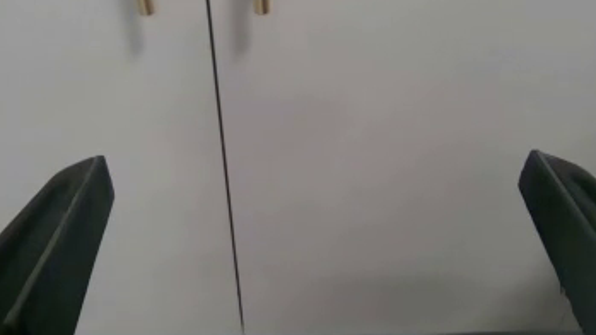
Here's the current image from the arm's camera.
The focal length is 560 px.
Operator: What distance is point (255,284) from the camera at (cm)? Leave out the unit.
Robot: 61.3
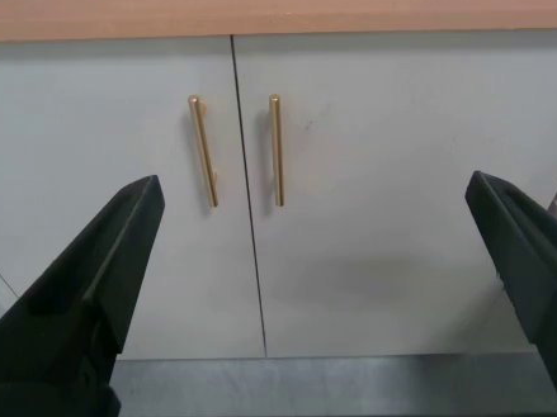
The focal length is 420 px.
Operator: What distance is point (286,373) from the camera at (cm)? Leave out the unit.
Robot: 91.4
